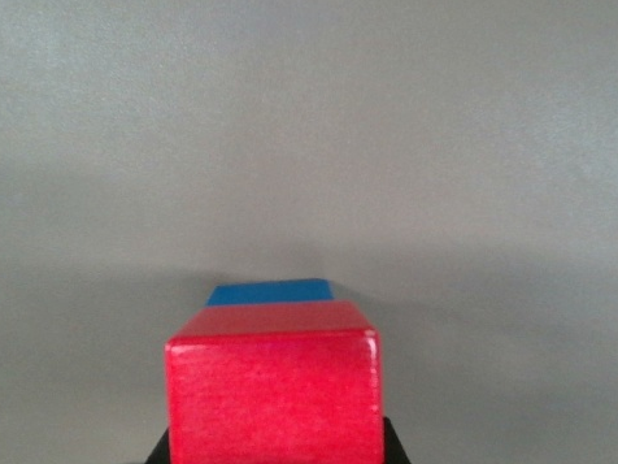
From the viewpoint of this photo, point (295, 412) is 11.5 cm away.
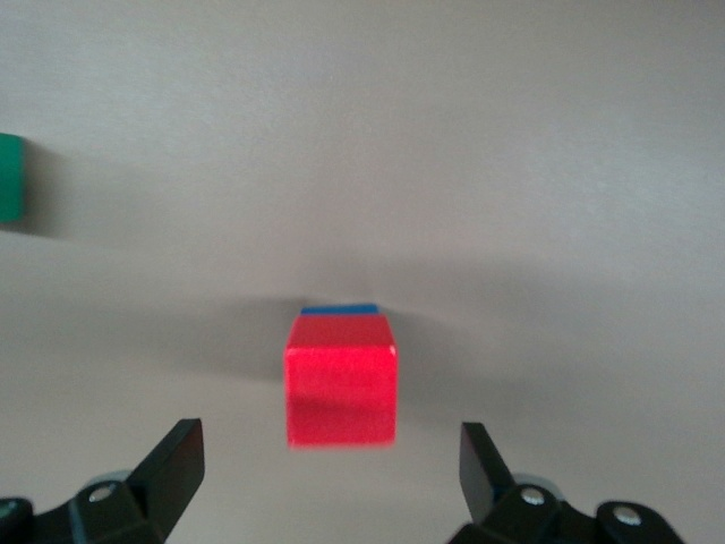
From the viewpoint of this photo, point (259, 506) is 31.1 cm away.
